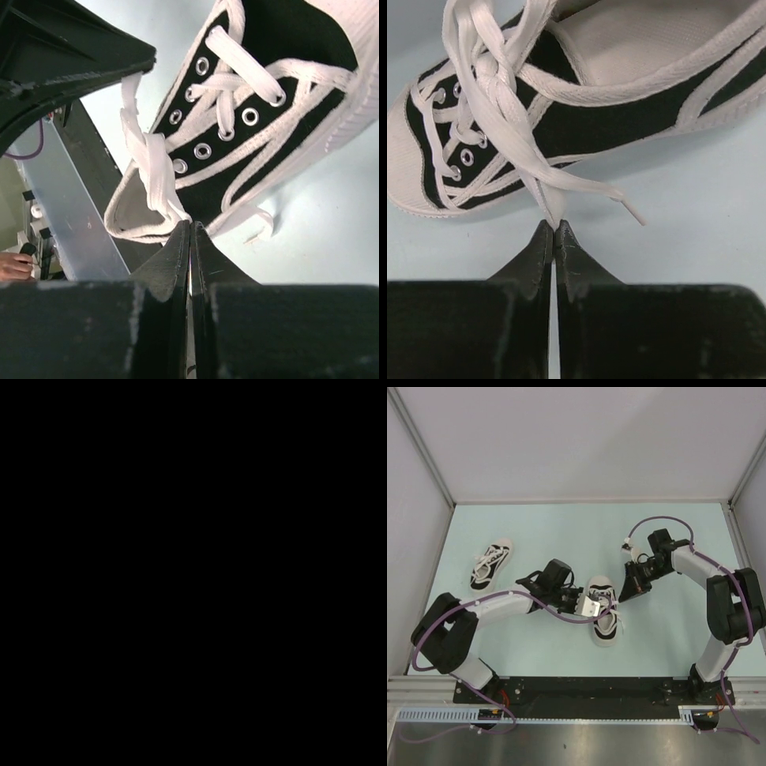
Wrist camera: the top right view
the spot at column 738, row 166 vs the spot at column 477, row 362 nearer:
the spot at column 477, row 362
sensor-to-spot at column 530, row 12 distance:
10.7 cm
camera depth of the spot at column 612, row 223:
19.2 cm
